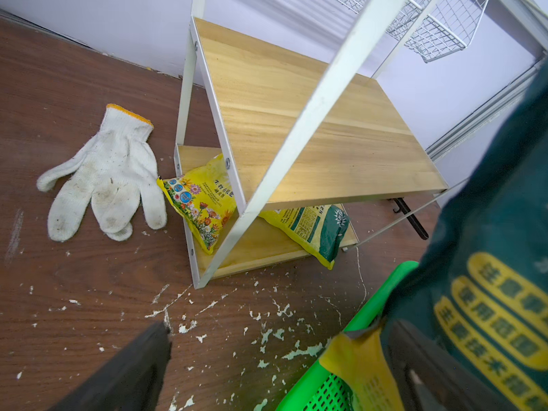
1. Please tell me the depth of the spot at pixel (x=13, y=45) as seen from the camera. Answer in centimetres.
35.4 cm
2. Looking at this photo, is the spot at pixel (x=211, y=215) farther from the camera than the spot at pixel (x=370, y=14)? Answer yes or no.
yes
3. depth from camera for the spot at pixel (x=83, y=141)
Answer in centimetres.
33.1 cm
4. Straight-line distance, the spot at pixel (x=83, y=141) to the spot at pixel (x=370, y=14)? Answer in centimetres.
40.3 cm
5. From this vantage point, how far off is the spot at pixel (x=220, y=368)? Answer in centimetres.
27.6 cm
